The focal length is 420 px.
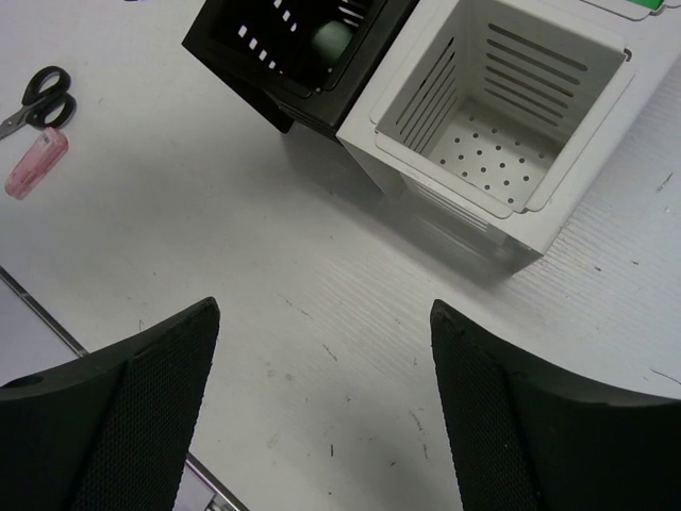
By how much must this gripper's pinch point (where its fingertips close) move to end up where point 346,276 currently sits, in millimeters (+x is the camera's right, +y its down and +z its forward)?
(11, -5, 174)

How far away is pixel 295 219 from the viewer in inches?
13.35

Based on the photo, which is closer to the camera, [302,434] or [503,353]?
[503,353]

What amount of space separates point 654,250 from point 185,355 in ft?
0.947

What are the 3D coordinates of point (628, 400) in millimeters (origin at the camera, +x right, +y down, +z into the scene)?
(44, 21, 63)

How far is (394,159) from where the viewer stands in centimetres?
18.6

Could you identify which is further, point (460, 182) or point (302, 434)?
point (302, 434)

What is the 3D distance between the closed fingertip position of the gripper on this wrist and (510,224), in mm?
85

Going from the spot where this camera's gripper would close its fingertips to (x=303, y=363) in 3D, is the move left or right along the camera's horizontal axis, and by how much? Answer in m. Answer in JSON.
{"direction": "left", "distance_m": 0.023}

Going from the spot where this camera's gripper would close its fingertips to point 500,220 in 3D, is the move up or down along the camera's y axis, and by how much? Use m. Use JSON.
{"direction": "up", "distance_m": 0.033}

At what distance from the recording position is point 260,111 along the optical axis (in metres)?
0.307

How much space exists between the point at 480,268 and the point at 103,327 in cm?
33.8

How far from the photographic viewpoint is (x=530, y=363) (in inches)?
3.53

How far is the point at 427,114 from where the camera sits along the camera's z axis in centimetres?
23.8

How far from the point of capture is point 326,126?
0.201 metres

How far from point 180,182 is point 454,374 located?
1.081 ft

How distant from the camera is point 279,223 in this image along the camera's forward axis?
13.51 inches

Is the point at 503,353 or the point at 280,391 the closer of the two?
the point at 503,353

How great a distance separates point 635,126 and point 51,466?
1.122 ft

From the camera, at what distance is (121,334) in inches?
14.97

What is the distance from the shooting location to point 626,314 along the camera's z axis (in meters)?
0.266

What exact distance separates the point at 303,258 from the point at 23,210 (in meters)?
0.319

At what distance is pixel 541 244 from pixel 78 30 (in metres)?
0.497

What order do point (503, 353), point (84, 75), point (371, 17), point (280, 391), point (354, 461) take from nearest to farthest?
point (503, 353)
point (371, 17)
point (354, 461)
point (280, 391)
point (84, 75)

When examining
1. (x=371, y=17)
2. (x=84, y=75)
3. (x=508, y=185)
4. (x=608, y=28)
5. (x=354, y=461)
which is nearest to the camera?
(x=608, y=28)

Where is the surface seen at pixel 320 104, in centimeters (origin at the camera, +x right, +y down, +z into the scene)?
(-1.0, -7.5, 20.0)

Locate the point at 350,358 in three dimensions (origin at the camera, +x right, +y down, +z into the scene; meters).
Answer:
(0.007, 0.073, 0.317)
